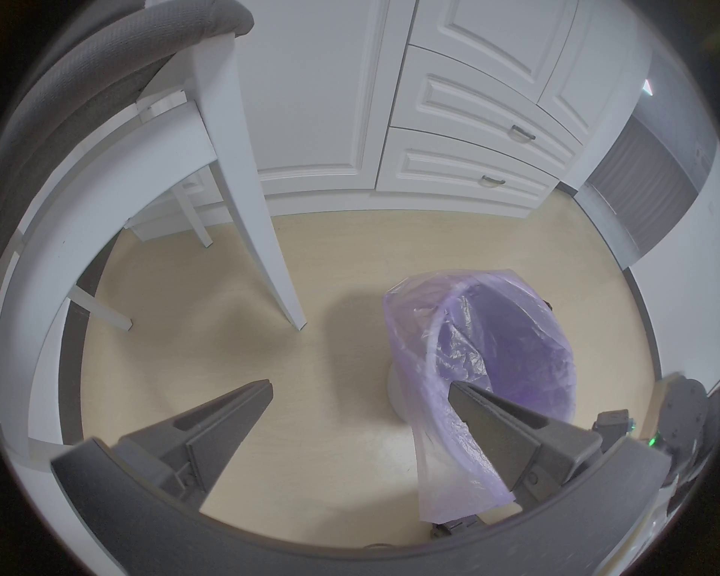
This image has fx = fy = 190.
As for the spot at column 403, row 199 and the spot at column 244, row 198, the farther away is the spot at column 403, row 199.
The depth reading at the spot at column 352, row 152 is 403 mm.
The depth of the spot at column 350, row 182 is 477 mm.
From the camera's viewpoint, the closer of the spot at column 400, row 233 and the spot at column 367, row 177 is the spot at column 367, row 177.
